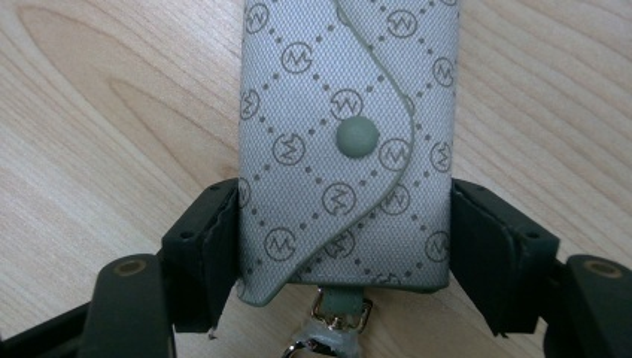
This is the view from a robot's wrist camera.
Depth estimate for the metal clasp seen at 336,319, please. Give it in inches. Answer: 3.4 in
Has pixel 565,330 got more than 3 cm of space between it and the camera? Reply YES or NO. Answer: YES
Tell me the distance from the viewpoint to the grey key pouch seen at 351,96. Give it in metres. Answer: 0.075 m
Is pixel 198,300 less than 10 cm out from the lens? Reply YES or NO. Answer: YES
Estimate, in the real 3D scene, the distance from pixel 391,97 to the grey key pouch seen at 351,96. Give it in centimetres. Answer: 0.9 cm
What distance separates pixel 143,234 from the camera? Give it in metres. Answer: 0.112 m
